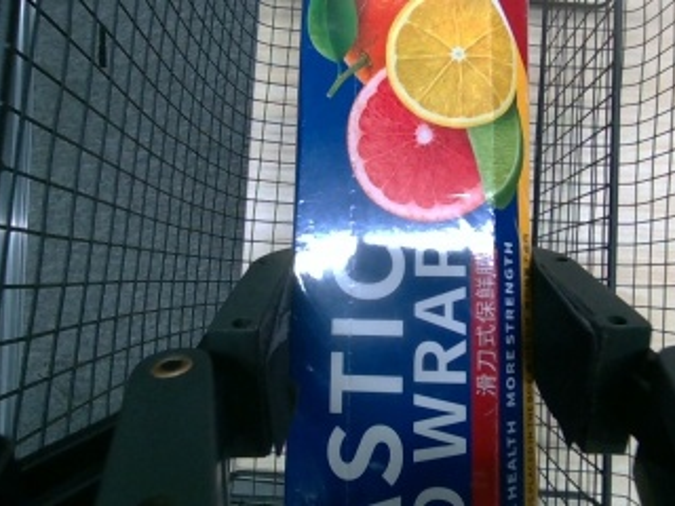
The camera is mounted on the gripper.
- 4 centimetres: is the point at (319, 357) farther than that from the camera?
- yep
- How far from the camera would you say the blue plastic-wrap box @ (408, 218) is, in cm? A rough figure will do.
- 9 centimetres
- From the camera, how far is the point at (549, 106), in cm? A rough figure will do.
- 32 centimetres
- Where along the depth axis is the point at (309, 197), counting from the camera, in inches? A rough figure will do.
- 4 inches
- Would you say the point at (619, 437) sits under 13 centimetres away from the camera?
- yep
